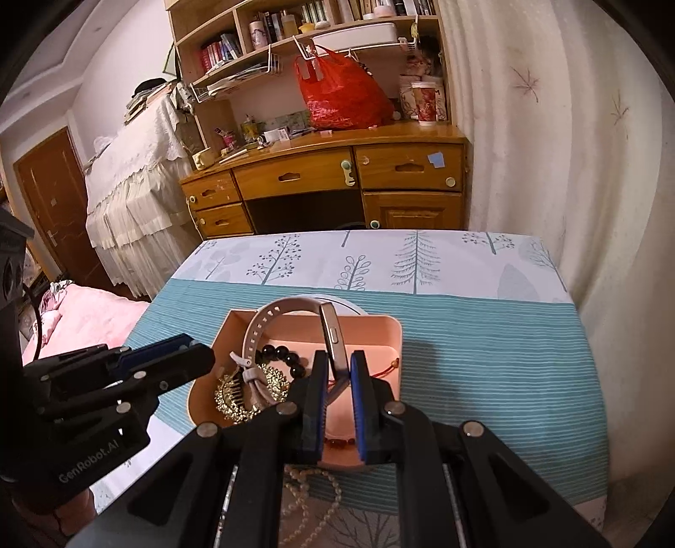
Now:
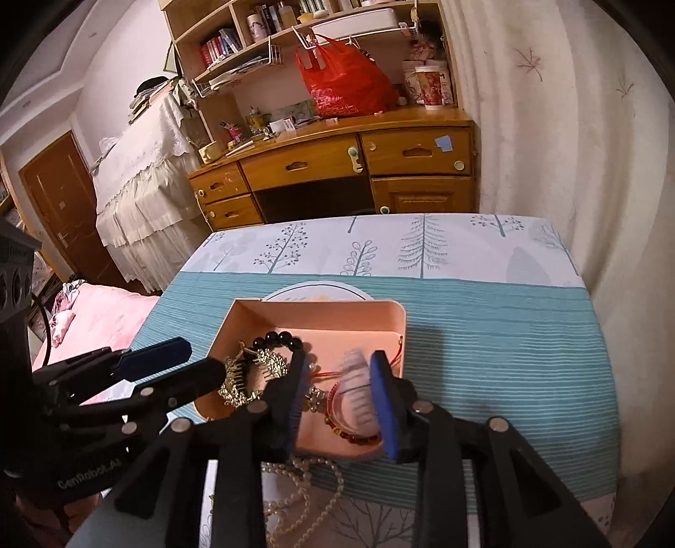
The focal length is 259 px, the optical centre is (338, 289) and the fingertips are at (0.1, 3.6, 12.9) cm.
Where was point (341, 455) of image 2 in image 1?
[339, 466]
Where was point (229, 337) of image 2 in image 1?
[225, 348]
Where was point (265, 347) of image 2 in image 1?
[262, 361]
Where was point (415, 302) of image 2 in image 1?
[409, 317]
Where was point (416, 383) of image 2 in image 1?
[412, 396]
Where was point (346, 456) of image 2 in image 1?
[344, 467]
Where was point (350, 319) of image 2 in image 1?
[345, 333]
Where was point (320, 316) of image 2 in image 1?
[316, 330]
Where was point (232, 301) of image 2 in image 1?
[226, 311]
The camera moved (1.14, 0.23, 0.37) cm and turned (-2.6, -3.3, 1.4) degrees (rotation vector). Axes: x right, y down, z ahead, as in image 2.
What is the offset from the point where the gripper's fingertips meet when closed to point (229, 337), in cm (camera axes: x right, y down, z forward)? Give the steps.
Same point in image 1: (225, 348)
Lens distortion: too large to triangulate
Depth ≈ 24.5 cm
Right of the camera ≈ -11.2 cm
Down from the camera ≈ 4.8 cm
Offset = (right, down, depth) − fingertips = (-11.2, 4.8, 24.5) − (0.1, 3.6, 12.9) = (-11.3, 1.2, 11.6) cm
Between the fingers? no
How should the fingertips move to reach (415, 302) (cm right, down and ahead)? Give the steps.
Same point in image 1: (409, 317)
Lens distortion: too large to triangulate
Depth ≈ 26.2 cm
Right of the camera ≈ 8.1 cm
Down from the camera ≈ 1.3 cm
Offset = (right, down, depth) − fingertips = (8.1, 1.3, 26.2) − (0.1, 3.6, 12.9) = (8.0, -2.3, 13.3) cm
Between the fingers? no
